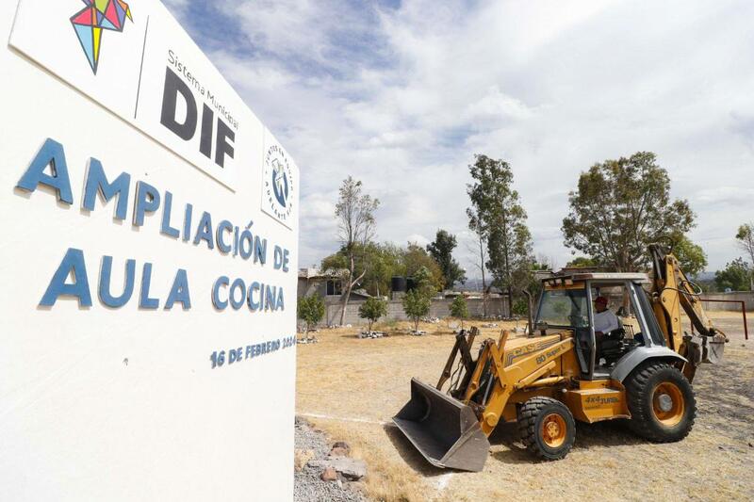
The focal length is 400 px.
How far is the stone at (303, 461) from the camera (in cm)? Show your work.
Endpoints: (299, 448), (299, 471)
True size ≈ 27.5 cm
Size in the image = 471 - 448 = 23 px
Distance from the camera = focal length × true size / size in the image = 400 × 27.5 / 23 = 478.3 cm
